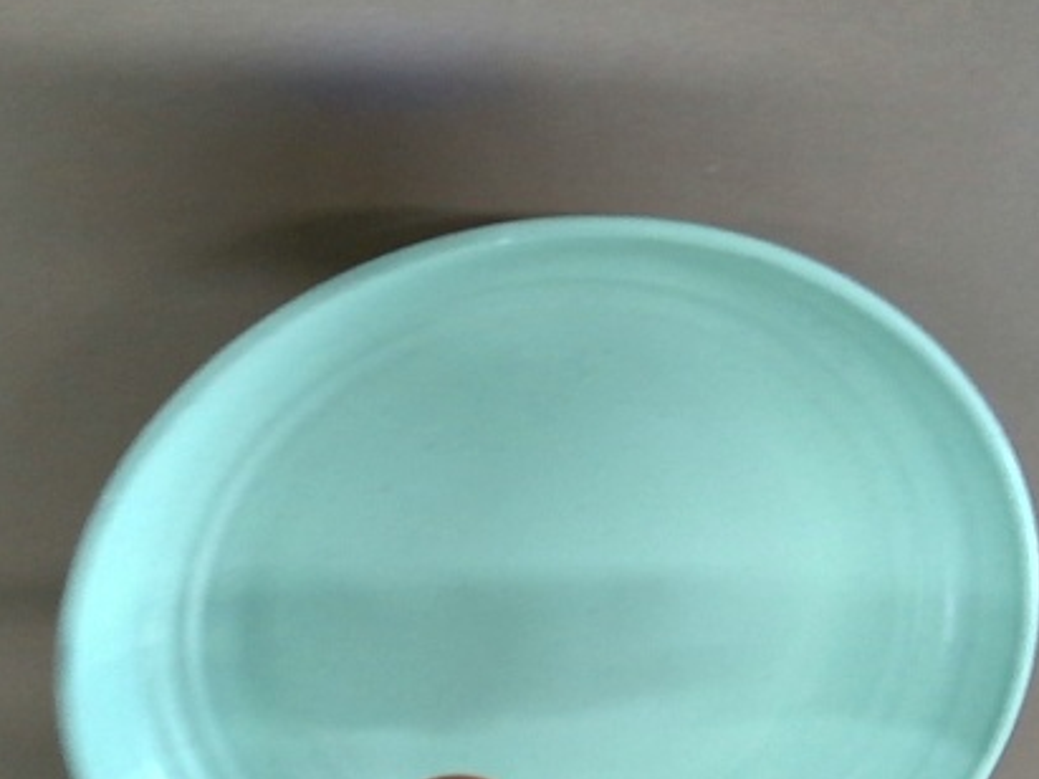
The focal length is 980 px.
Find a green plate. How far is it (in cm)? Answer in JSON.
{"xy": [615, 517], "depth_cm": 20.4}
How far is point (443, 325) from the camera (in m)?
0.177
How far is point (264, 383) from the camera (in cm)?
16.8
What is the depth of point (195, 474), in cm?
17.5
